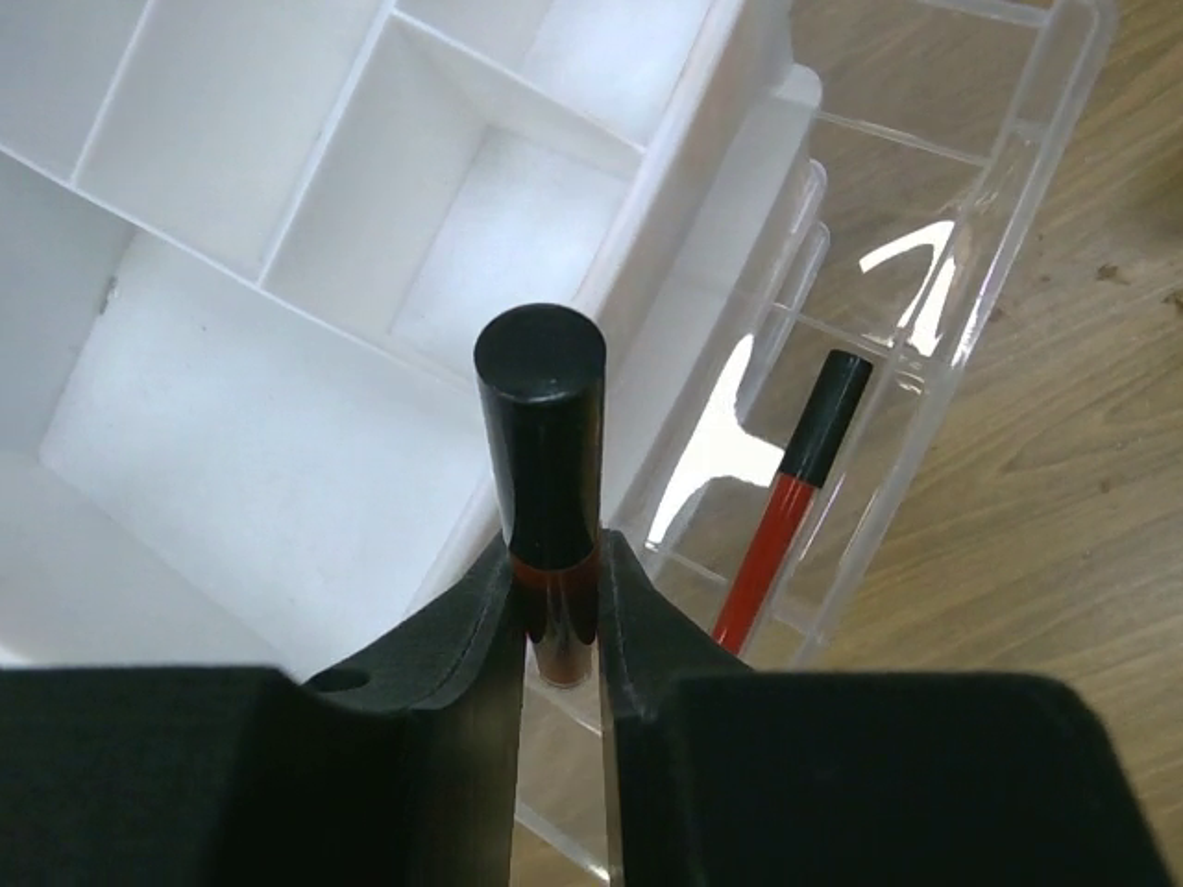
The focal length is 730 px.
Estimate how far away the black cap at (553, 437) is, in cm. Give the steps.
Physical size ≈ 1.4 cm
Opposite edges: (488, 437), (601, 437)
Size in the image = 601 − 488 = 113 px
Distance from the camera = focal length × physical size / size in the image = 730 × 1.4 / 113 = 9.0 cm
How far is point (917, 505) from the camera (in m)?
0.332
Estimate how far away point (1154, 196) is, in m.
0.312
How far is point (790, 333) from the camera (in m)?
0.357
